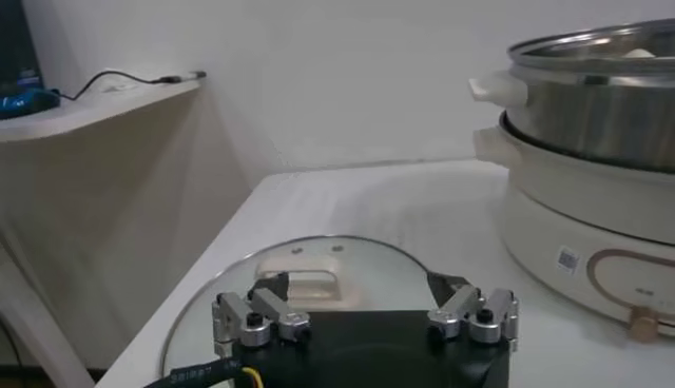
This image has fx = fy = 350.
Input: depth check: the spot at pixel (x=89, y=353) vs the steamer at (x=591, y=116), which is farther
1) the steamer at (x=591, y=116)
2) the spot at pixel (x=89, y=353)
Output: 2
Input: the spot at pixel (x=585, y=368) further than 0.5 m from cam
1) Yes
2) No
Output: 2
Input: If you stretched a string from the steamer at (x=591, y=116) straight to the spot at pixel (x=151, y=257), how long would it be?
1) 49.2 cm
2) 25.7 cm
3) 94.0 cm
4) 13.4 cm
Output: 3
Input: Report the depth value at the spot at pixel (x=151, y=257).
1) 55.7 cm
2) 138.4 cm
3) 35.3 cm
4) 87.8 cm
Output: 4
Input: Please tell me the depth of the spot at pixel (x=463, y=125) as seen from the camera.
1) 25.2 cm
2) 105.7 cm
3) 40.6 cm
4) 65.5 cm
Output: 4
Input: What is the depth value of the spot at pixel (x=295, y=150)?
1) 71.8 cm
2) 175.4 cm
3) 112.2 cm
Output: 1
